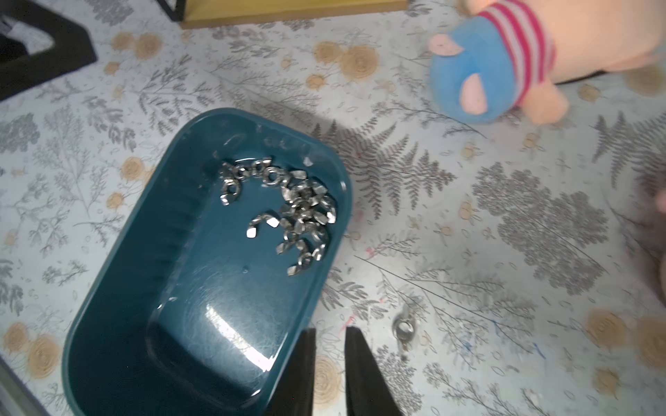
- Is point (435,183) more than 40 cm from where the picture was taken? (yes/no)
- No.
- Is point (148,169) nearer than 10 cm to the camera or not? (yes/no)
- No.
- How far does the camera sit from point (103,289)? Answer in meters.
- ~0.184 m.
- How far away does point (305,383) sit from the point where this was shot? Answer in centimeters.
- ~6.5 cm.
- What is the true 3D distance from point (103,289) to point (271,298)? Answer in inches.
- ~5.2 in.
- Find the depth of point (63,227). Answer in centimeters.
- ~26.8 cm.
